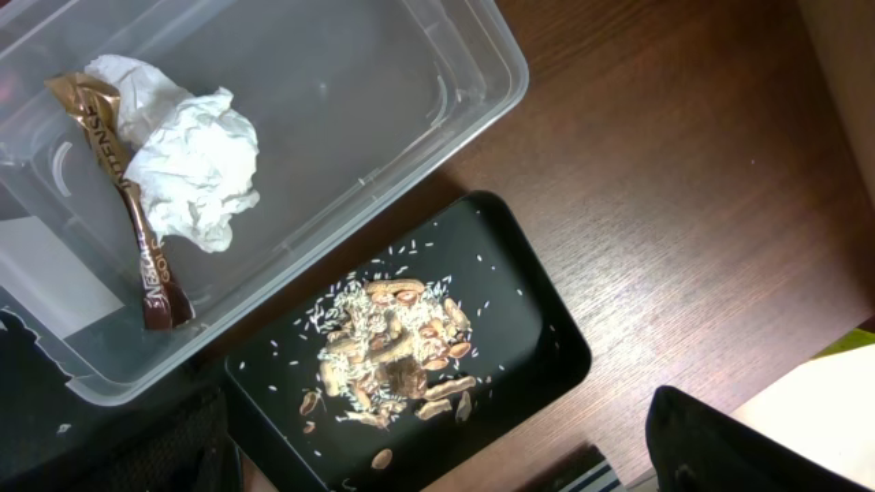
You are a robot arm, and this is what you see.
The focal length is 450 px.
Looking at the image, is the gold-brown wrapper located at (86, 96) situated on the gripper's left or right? Left, that's it.
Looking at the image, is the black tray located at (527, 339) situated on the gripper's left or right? Right, that's it.
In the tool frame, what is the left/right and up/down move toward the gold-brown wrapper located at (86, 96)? Go 8.5 inches left and 1.6 inches up.
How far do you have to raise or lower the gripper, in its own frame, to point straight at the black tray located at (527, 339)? Shift 6.8 inches down.
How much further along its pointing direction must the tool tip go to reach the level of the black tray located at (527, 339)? 10.1 inches or so.
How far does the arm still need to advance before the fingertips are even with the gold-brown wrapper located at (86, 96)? That'd be 8.3 inches.
